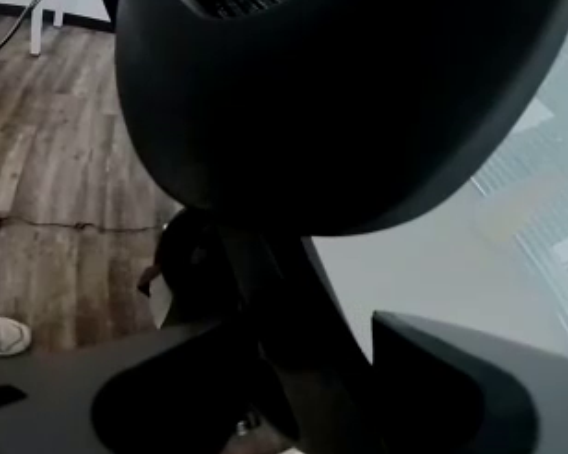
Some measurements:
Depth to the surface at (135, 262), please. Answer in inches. 45.5 inches from the camera.
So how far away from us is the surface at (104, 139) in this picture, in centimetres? About 141.2 centimetres.
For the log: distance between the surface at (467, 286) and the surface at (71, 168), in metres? Around 1.640 metres.
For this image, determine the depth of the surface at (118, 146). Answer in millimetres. Maybe 1429 millimetres.
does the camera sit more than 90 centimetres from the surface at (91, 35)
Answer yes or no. yes
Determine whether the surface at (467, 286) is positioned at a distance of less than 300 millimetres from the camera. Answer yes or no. no
